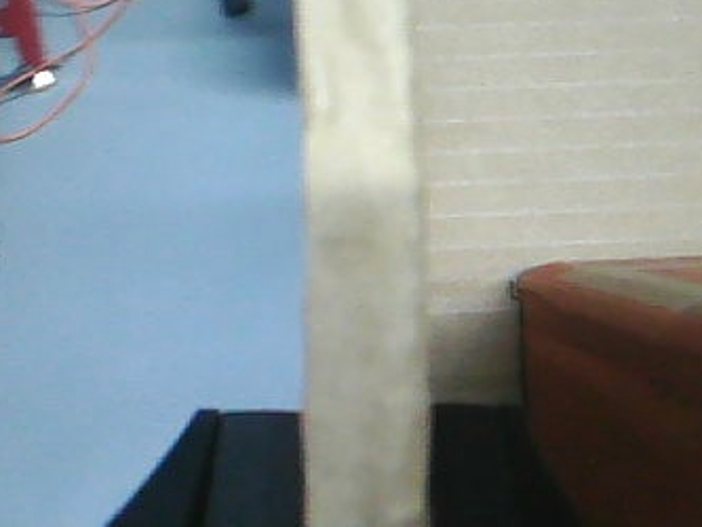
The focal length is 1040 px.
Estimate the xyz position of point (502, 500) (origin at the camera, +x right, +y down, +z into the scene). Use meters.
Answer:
(0.013, 0.021, 0.094)

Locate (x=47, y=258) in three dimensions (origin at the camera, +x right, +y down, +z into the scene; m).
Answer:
(-0.477, -0.009, 1.636)

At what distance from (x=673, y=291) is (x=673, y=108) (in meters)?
0.103

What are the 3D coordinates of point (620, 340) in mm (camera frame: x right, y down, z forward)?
(44, 12, 173)

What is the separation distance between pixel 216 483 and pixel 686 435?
8.1 cm

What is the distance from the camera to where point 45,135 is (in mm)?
1771

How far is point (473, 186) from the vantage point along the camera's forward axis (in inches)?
10.18

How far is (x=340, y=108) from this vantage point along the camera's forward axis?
0.284 ft

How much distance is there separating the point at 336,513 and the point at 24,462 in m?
1.465

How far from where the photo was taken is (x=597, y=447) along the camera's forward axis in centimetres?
19.4

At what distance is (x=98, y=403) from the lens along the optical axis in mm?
1519

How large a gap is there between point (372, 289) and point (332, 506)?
17 millimetres

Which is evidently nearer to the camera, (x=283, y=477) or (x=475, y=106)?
(x=283, y=477)

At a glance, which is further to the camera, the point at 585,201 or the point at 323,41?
the point at 585,201

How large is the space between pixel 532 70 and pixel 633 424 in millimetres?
112

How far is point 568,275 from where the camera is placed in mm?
221

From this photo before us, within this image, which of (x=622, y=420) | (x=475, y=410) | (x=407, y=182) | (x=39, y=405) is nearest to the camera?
(x=407, y=182)

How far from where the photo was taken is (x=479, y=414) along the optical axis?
105mm

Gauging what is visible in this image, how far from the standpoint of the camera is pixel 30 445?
4.785ft

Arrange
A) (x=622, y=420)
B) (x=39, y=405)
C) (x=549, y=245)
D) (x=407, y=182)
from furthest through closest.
(x=39, y=405) > (x=549, y=245) > (x=622, y=420) > (x=407, y=182)

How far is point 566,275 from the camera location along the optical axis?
0.223 metres
